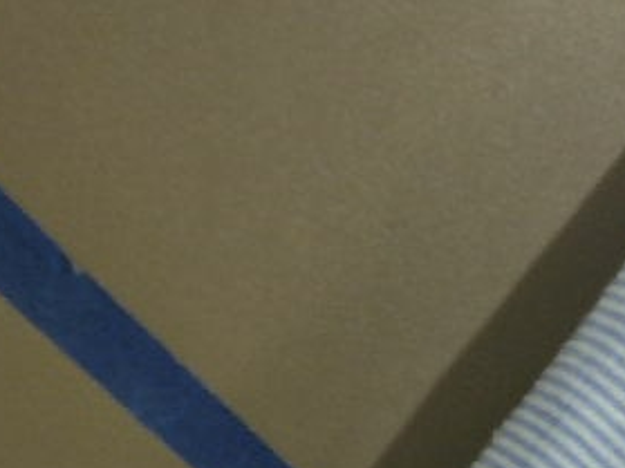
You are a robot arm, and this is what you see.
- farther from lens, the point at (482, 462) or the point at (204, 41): the point at (482, 462)
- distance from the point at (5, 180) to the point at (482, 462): 8.9 centimeters
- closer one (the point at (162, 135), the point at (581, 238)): the point at (162, 135)
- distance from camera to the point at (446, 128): 16.2 centimeters
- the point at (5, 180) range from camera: 13.6 centimeters
